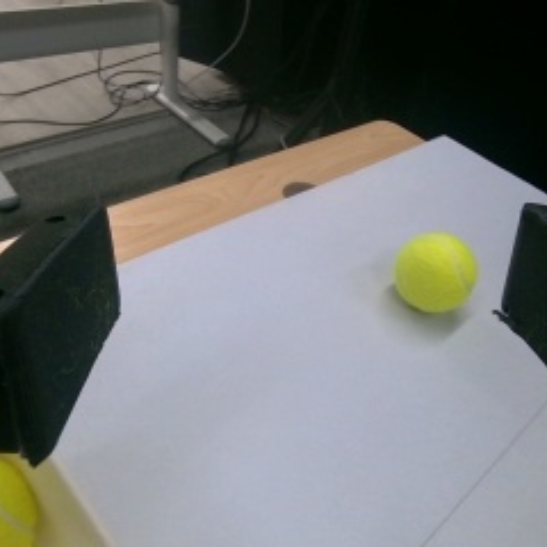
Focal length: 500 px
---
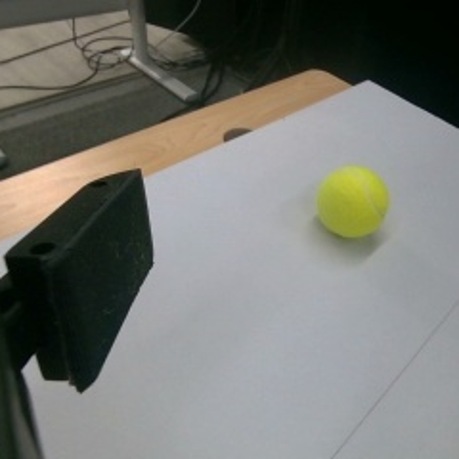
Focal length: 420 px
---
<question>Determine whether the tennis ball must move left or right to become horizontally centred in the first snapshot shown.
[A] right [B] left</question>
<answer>[B]</answer>
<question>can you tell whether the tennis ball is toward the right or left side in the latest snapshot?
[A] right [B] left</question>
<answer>[A]</answer>
